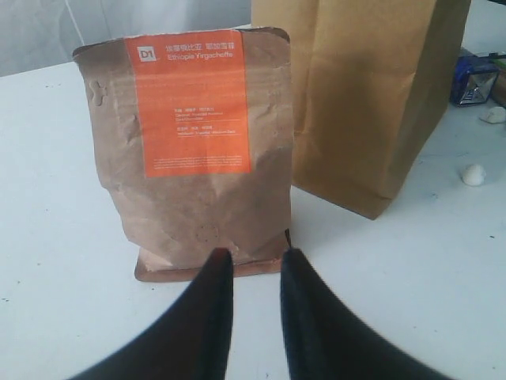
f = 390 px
Compared with the jaws, is the brown paper bag at column 373, row 62 on the left or the right?
Answer: right
Robot, how far forward along the gripper's axis is the brown paper bag at column 373, row 62 from your fingertips (cm)? Just the number.
Answer: 16.0
From the gripper's perspective, how far above or below its aim is the brown paper bag at column 373, row 62 (cm)? Just the number. Positive means up.
Answer: 4.9
